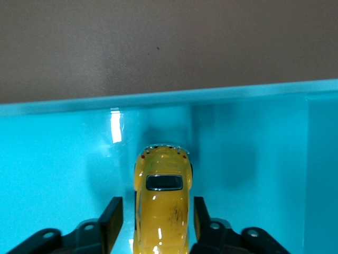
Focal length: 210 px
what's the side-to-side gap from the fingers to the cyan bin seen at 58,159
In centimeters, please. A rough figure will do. left 8
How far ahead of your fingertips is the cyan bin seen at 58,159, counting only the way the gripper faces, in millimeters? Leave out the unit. 10
